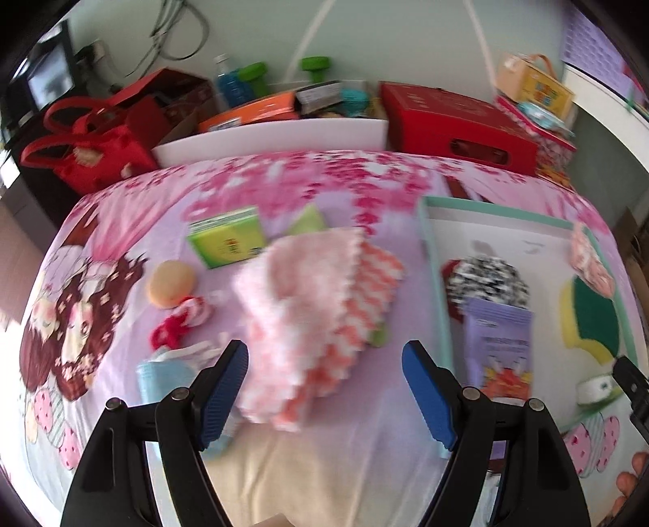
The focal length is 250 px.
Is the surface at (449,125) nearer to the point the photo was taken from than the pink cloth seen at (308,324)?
no
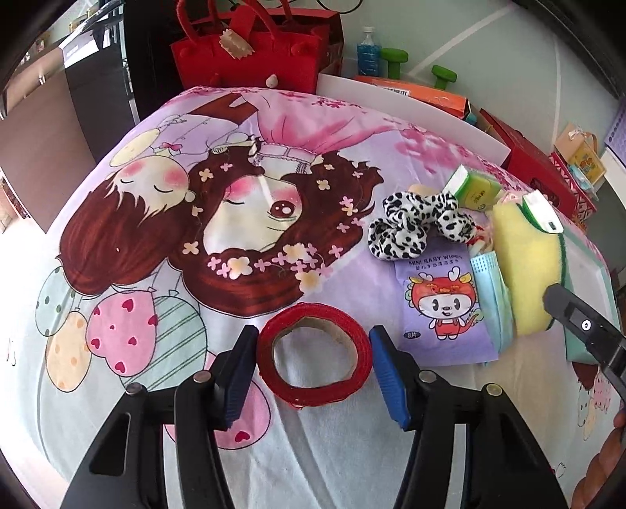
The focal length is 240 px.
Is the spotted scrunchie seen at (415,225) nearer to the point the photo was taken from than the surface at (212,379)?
no
